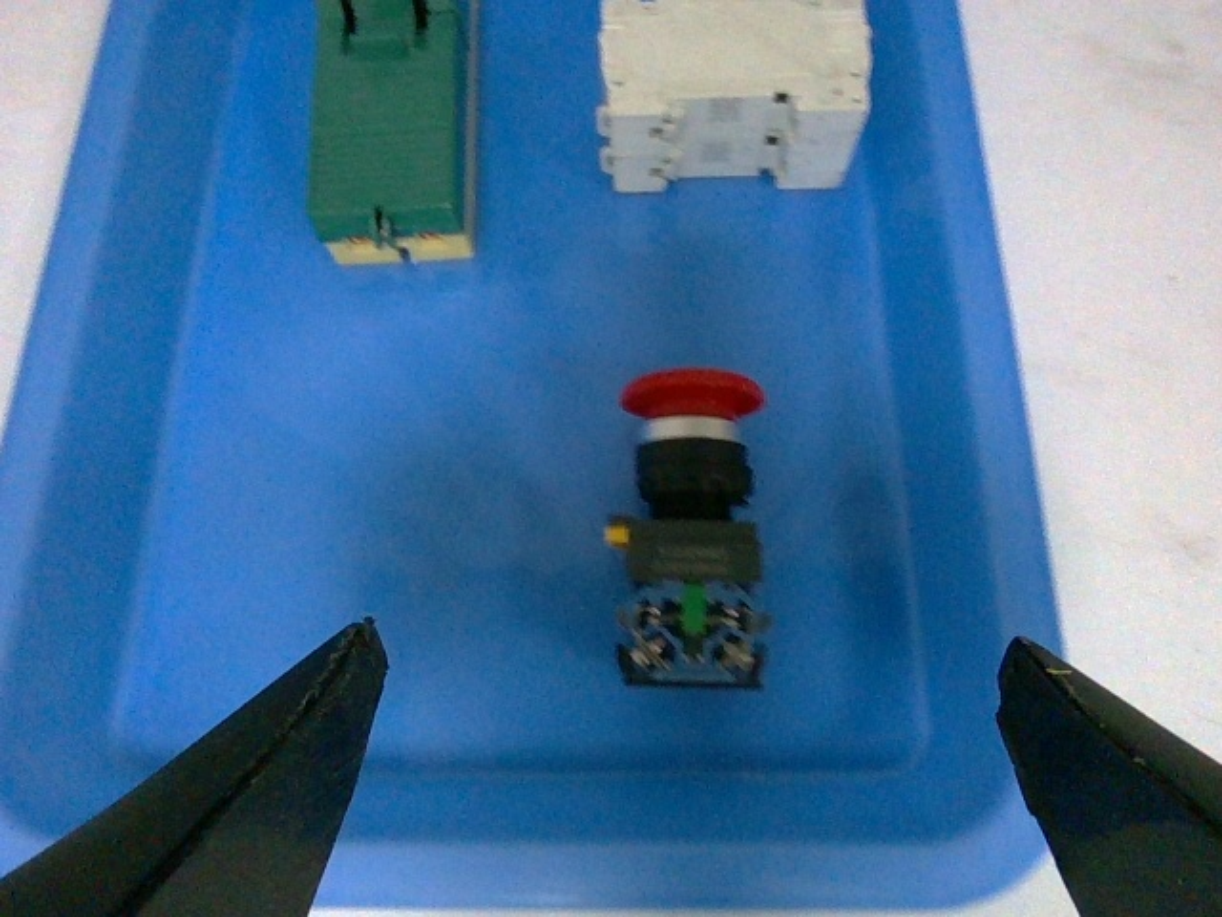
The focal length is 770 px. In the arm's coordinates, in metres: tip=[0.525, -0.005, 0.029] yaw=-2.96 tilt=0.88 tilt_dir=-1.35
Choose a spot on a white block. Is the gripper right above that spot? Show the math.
White block: at (736, 88)
Spot straight below the gripper: (656, 679)
Offset right in the image ≈ 0.021 m
Offset up in the image ≈ 0.153 m
Image right, in the arm's axes = (cos(yaw), sin(yaw)) = (cos(-2.96), sin(-2.96)) = (-0.984, -0.181)
Image up, in the arm's axes = (-sin(yaw), cos(yaw)) = (0.181, -0.984)
Move = offset right × image right + offset up × image up = 0.021 × (-0.984, -0.181) + 0.153 × (0.181, -0.984) = (0.007, -0.154) m
Target = tip + move = (0.525, -0.005) + (0.007, -0.154) = (0.532, -0.159) m
Length of the move = √(0.007² + (-0.154)²) = 0.154 m
Lined up (within 0.02 m)? 0.154 ≥ 0.02, so no
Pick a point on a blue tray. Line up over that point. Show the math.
Blue tray: at (228, 572)
Spot straight below the gripper: (656, 679)
Offset right in the image ≈ -0.118 m
Offset up in the image ≈ 0.029 m
Image right, in the arm's axes = (cos(yaw), sin(yaw)) = (cos(-2.96), sin(-2.96)) = (-0.984, -0.181)
Image up, in the arm's axes = (-sin(yaw), cos(yaw)) = (0.181, -0.984)
Move = offset right × image right + offset up × image up = -0.118 × (-0.984, -0.181) + 0.029 × (0.181, -0.984) = (0.121, -0.007) m
Target = tip + move = (0.525, -0.005) + (0.121, -0.007) = (0.646, -0.012) m
Length of the move = √(0.121² + (-0.007)²) = 0.121 m
Lined up before moving (within 0.02 m)? 0.121 ≥ 0.02, so no
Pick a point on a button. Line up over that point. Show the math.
Button: at (692, 526)
Spot straight below the gripper: (656, 679)
Offset right in the image ≈ 0.008 m
Offset up in the image ≈ 0.034 m
Image right, in the arm's axes = (cos(yaw), sin(yaw)) = (cos(-2.96), sin(-2.96)) = (-0.984, -0.181)
Image up, in the arm's axes = (-sin(yaw), cos(yaw)) = (0.181, -0.984)
Move = offset right × image right + offset up × image up = 0.008 × (-0.984, -0.181) + 0.034 × (0.181, -0.984) = (-0.002, -0.035) m
Target = tip + move = (0.525, -0.005) + (-0.002, -0.035) = (0.523, -0.040) m
Length of the move = √((-0.002)² + (-0.035)²) = 0.035 m
Lined up before moving (within 0.02 m)? 0.035 ≥ 0.02, so no
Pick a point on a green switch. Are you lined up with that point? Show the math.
Green switch: at (398, 144)
Spot straight below the gripper: (656, 679)
Offset right in the image ≈ -0.072 m
Offset up in the image ≈ 0.143 m
Image right, in the arm's axes = (cos(yaw), sin(yaw)) = (cos(-2.96), sin(-2.96)) = (-0.984, -0.181)
Image up, in the arm's axes = (-sin(yaw), cos(yaw)) = (0.181, -0.984)
Move = offset right × image right + offset up × image up = -0.072 × (-0.984, -0.181) + 0.143 × (0.181, -0.984) = (0.097, -0.128) m
Target = tip + move = (0.525, -0.005) + (0.097, -0.128) = (0.622, -0.133) m
Length of the move = √(0.097² + (-0.128)²) = 0.161 m
Lined up (within 0.02 m)? 0.161 ≥ 0.02, so no
